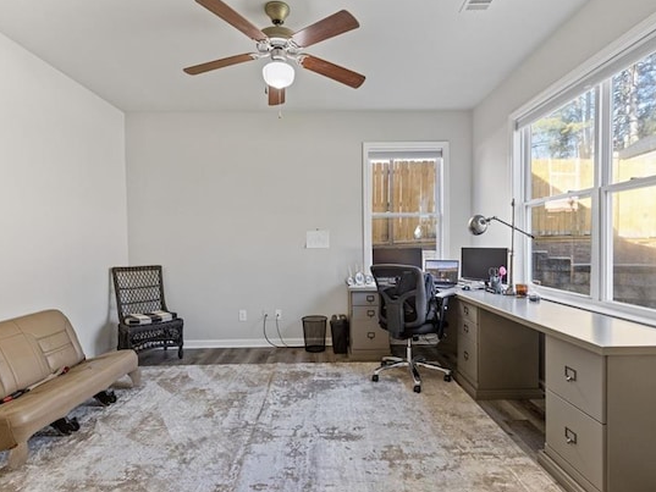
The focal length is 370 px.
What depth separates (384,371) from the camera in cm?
342

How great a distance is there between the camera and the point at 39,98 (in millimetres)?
3040

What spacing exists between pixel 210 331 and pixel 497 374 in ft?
10.1

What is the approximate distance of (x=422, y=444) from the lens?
2.17 m

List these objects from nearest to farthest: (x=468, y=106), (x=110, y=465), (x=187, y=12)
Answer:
(x=110, y=465) < (x=187, y=12) < (x=468, y=106)

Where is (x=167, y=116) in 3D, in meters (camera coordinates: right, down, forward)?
(-1.84, -1.49, 4.28)

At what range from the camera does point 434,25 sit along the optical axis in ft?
8.49

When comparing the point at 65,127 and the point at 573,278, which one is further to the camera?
the point at 65,127

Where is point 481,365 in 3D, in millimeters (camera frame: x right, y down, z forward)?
(1180, 919, 2832)

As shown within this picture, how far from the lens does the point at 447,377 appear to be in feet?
10.4

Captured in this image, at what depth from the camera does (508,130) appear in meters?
3.53

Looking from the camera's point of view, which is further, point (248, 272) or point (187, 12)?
point (248, 272)

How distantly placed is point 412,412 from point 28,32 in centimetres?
385

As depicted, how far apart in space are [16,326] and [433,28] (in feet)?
11.7

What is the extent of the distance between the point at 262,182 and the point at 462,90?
2.35 meters

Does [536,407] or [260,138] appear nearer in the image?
[536,407]

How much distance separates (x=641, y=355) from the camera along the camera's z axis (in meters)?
1.55

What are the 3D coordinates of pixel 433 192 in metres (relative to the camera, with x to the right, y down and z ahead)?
(1.27, -0.65, 4.48)

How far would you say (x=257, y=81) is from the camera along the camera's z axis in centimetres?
346

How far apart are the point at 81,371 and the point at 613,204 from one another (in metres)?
3.73

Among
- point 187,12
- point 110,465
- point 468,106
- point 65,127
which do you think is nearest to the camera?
point 110,465

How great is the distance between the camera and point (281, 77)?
240 centimetres

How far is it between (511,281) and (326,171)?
7.48 ft
